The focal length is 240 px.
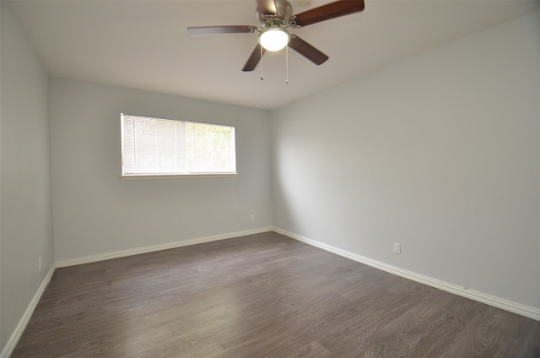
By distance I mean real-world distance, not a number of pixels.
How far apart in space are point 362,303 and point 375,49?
246 cm

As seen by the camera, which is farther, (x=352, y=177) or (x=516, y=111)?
(x=352, y=177)

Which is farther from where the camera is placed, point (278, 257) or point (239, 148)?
point (239, 148)

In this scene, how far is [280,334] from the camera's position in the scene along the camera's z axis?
68.7 inches

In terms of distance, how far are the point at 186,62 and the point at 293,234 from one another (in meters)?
3.13

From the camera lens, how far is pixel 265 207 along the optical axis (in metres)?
4.76

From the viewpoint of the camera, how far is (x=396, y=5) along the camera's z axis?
179cm

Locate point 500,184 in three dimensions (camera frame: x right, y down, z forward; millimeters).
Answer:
(1971, 47, 2037)

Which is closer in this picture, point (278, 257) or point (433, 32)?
point (433, 32)

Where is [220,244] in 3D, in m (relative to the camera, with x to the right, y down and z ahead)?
(-0.82, 1.08, 3.96)

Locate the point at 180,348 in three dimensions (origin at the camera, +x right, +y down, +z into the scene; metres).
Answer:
(-0.61, 1.15, 1.62)

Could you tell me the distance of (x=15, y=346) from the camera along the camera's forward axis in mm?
1644

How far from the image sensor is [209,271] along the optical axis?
2.89 metres

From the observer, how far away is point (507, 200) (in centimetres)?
201

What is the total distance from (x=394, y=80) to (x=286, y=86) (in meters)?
1.39

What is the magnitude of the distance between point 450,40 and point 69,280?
4658 millimetres

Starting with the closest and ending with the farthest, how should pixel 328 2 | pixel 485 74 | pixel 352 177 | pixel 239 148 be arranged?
pixel 328 2, pixel 485 74, pixel 352 177, pixel 239 148

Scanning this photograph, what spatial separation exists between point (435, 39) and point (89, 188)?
4.36 metres

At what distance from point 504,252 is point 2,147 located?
3.88 m

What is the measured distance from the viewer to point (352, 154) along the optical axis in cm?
324

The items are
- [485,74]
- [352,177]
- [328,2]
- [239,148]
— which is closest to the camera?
[328,2]

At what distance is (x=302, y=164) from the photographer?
13.3 ft

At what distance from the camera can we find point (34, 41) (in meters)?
2.20
